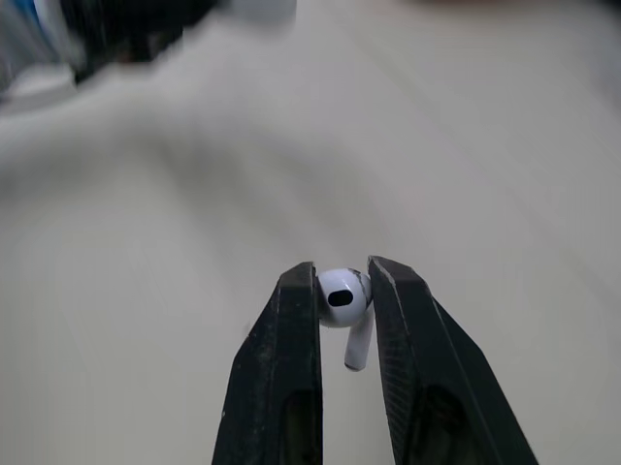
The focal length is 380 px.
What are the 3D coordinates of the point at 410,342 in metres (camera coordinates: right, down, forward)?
(0.017, 0.019, 0.066)

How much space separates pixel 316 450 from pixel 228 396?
1.7 centimetres

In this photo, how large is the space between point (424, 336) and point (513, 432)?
19 millimetres

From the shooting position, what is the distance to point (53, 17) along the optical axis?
19.2 cm

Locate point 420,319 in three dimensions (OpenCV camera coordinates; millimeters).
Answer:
(20, 16, 70)

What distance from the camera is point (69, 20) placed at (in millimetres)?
193

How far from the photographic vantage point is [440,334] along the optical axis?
67 millimetres

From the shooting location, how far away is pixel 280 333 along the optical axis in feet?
0.220

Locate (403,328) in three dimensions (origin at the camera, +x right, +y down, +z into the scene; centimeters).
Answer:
(1.7, 1.7, 7.0)

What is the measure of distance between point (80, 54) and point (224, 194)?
0.135 meters

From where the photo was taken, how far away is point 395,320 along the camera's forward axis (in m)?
0.074

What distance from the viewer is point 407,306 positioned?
7.2 centimetres

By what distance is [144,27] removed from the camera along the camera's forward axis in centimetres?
20.3

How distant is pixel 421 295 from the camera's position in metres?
0.075

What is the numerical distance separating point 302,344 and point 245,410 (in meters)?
0.014

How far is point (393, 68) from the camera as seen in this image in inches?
15.82
